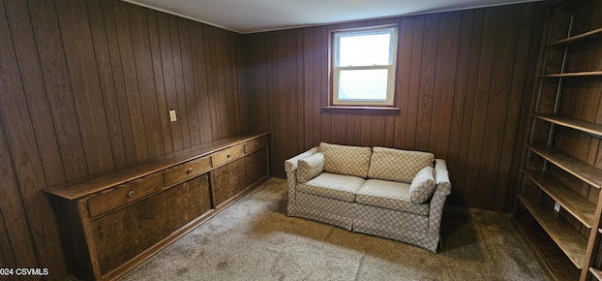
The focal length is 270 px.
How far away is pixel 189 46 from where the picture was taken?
9.50 feet

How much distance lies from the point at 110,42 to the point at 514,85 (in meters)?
3.70

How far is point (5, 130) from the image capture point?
1659 millimetres

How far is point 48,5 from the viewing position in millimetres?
1803

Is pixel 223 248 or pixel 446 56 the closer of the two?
pixel 223 248

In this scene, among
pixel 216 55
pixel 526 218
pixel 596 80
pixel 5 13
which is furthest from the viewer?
pixel 216 55

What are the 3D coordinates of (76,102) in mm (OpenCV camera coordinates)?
(-1696, -290, 1994)

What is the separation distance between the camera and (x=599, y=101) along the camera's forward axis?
187 centimetres

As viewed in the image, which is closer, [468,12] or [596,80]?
[596,80]

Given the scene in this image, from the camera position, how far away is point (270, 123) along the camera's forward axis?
3.86m

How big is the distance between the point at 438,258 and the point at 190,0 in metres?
3.01

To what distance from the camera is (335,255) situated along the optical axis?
2234 mm

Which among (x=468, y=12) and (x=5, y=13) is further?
(x=468, y=12)

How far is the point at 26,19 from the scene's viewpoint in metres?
1.71

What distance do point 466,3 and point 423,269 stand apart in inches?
93.8

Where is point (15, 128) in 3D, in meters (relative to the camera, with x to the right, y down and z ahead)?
(-1.85, -0.08, 1.70)

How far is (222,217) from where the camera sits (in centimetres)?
288

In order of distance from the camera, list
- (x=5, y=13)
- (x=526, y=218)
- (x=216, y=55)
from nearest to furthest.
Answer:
(x=5, y=13)
(x=526, y=218)
(x=216, y=55)

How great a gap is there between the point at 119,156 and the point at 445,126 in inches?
128

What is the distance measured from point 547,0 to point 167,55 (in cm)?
356

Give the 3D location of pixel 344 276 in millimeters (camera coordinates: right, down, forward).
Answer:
(320, 1011, 1985)

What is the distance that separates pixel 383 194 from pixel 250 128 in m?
2.28

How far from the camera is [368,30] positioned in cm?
314
